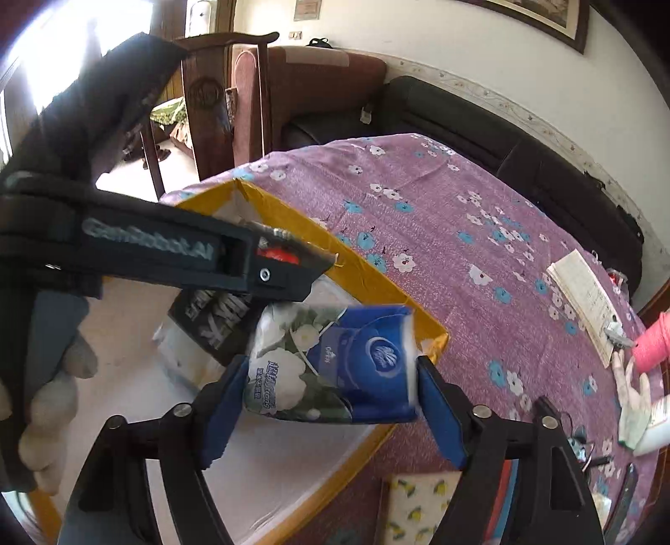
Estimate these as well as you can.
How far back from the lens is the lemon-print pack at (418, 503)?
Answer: 0.100 m, roughly.
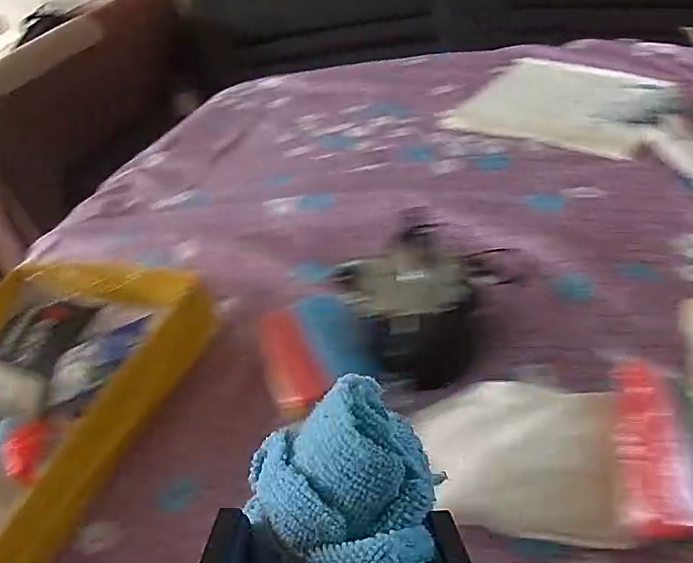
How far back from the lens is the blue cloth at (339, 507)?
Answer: 0.107 m, roughly.
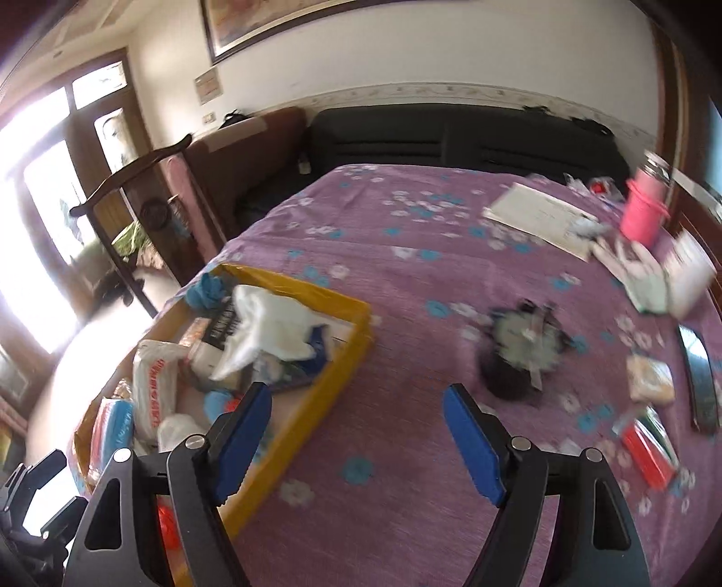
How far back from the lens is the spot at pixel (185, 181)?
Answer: 1.016 m, roughly.
